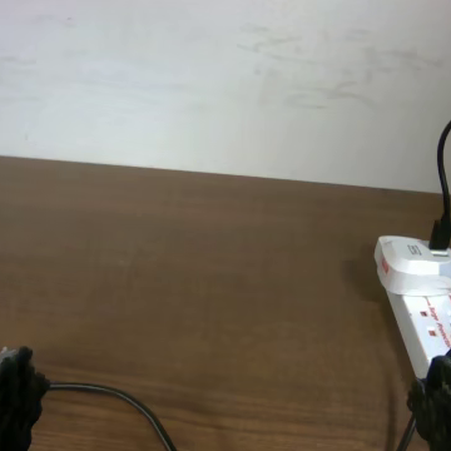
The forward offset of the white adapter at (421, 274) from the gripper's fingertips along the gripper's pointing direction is 22.4 cm.
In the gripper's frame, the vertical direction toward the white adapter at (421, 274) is down.
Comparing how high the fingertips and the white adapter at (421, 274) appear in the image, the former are lower.
